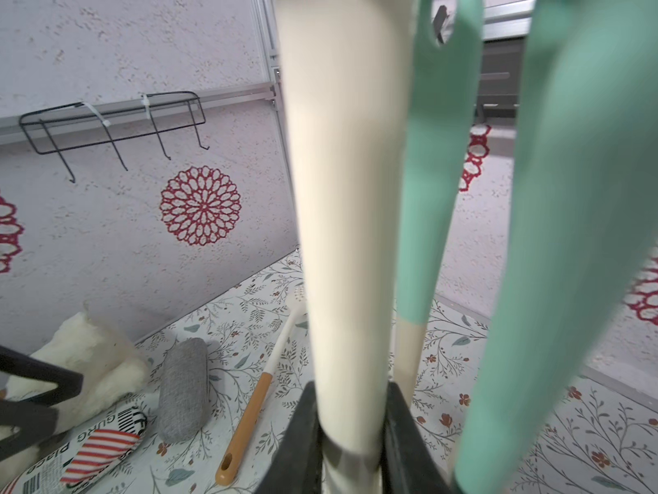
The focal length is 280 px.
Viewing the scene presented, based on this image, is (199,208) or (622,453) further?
(199,208)

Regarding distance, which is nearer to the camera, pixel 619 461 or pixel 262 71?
pixel 619 461

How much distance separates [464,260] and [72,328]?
64.0cm

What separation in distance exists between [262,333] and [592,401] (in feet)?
1.695

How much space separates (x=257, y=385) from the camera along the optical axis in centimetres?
42.2

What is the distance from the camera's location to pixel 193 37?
543 millimetres

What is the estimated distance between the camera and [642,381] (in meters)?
0.357

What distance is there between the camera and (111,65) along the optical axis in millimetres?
485

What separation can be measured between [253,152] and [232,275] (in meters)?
0.300

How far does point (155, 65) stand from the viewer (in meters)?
0.521

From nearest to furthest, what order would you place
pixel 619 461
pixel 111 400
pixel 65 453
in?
pixel 619 461, pixel 65 453, pixel 111 400

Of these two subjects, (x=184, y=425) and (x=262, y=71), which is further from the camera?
(x=262, y=71)

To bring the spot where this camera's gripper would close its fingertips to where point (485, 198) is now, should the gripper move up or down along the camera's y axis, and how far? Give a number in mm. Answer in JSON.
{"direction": "up", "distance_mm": 122}

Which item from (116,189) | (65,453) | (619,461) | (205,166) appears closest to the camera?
(619,461)

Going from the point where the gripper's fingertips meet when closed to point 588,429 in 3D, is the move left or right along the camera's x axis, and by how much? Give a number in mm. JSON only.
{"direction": "right", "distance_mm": 315}

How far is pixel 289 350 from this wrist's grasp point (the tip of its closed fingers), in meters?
0.426

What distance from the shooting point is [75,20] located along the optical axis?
0.447 meters

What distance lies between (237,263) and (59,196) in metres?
0.353

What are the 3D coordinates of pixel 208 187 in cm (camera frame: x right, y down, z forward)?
(-26.8, -12.7, 64.7)

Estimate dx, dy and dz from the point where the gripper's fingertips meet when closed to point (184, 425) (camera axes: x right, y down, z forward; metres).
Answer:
(-0.201, 0.174, 0.296)

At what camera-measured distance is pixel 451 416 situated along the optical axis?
0.363m

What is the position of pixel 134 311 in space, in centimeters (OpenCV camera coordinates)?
(-41.0, 12.8, 62.7)

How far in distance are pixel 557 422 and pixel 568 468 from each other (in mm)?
49

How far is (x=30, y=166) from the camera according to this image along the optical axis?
0.464m

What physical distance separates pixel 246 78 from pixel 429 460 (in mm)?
721

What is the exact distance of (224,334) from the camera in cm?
55.4

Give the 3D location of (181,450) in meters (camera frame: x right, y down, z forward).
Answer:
(-0.196, 0.255, 0.395)
